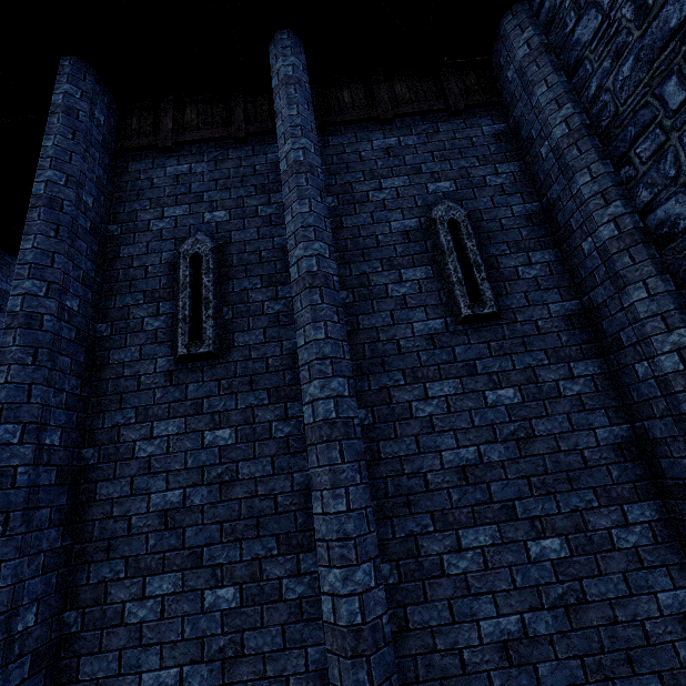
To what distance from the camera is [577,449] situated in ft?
12.3

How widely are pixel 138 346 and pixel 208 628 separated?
305 cm

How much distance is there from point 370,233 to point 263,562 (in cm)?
399

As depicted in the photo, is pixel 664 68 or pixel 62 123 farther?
pixel 62 123

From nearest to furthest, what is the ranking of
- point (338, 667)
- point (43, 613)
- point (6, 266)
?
point (338, 667) < point (43, 613) < point (6, 266)

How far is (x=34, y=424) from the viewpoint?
11.1 ft

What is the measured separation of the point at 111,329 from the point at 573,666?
5.89m

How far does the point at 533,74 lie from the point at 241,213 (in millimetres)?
4331

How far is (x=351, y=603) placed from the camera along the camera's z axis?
266 cm

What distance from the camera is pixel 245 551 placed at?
11.6 ft

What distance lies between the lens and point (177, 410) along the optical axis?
4.04 metres

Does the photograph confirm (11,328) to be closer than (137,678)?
No

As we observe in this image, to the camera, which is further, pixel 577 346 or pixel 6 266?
pixel 6 266

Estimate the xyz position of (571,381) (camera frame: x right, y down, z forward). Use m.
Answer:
(2.57, 0.43, 3.98)

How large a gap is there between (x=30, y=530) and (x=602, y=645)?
17.0ft

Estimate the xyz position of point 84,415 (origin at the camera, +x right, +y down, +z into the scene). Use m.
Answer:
(-2.90, 0.82, 4.03)

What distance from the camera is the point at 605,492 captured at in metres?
3.59

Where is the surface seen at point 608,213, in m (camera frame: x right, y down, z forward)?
(2.90, -1.41, 3.84)

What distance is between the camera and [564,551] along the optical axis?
343 centimetres

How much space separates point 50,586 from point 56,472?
101cm

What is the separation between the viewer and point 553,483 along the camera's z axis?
3637 millimetres

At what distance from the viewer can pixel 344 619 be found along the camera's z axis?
262cm

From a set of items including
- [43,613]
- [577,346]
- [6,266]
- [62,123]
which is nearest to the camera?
[43,613]
